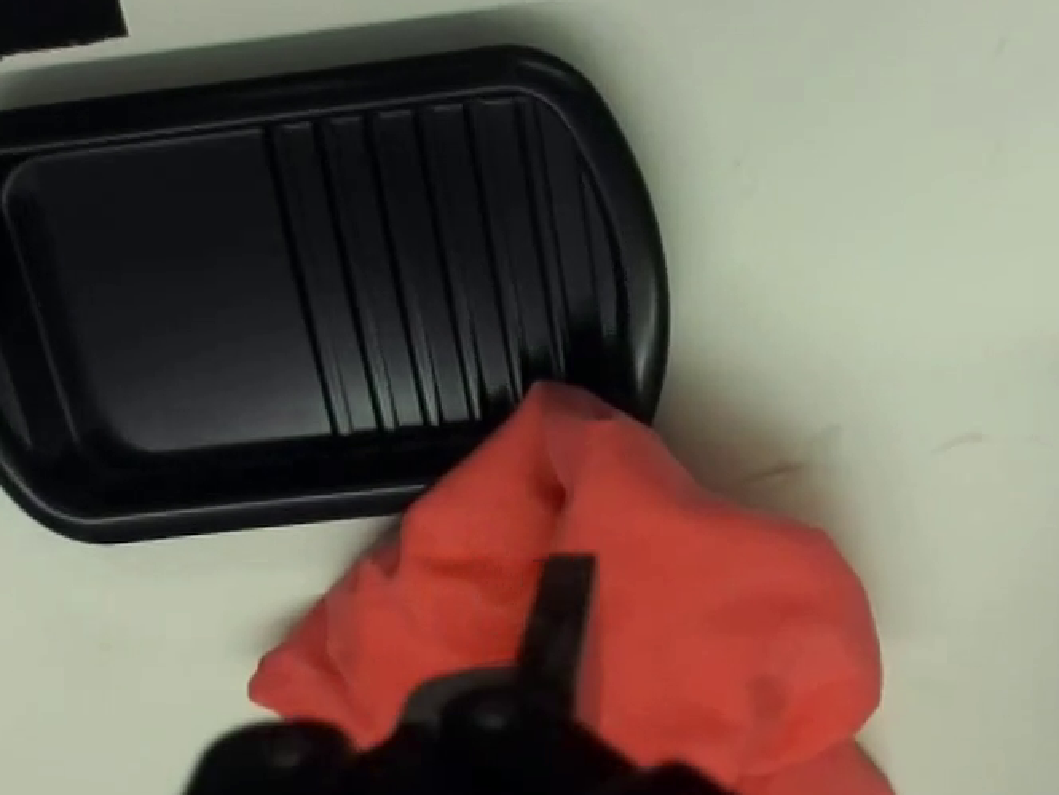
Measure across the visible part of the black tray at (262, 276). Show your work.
Real size ≈ 15.2 cm
Edge pixels: (263, 79), (318, 518)
Size in pixels = √((318 − 263)² + (518 − 79)²) = 442 px
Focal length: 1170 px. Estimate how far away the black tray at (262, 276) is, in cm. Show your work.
Depth = focal length × real size ÷ size in pixels = 1170 × 15.2 ÷ 442 = 40.2 cm
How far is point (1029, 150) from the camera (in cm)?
39.7
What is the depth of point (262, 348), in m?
0.431
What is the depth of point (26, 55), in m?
0.401
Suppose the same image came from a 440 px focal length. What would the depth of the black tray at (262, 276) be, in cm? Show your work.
Depth = focal length × real size ÷ size in pixels = 440 × 15.2 ÷ 442 = 15.1 cm
